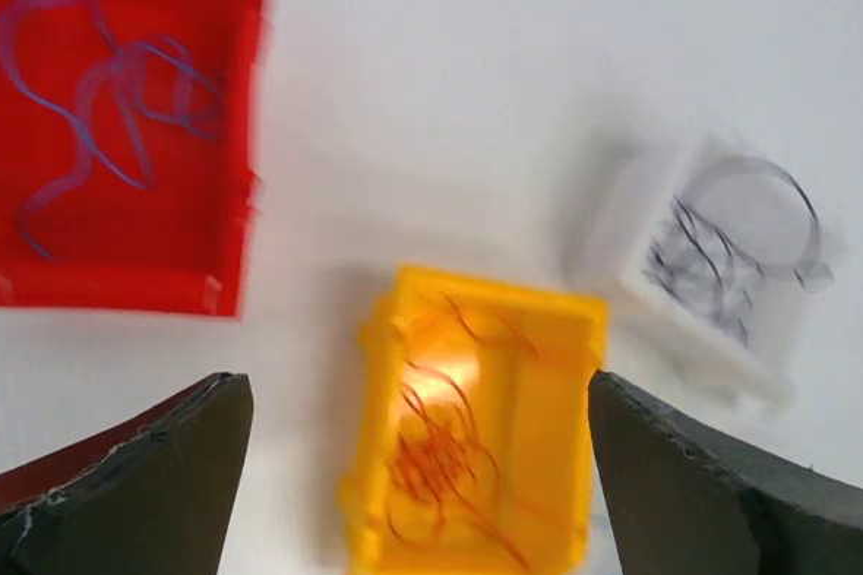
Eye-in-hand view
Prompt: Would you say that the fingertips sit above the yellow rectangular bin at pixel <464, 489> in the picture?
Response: yes

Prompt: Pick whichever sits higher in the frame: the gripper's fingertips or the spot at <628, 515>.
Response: the gripper's fingertips

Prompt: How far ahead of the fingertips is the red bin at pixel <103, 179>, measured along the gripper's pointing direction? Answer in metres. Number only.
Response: 0.185

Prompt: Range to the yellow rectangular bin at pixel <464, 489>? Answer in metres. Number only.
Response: 0.389

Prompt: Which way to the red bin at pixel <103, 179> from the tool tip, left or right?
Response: left

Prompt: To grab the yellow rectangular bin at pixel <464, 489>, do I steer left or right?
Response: right

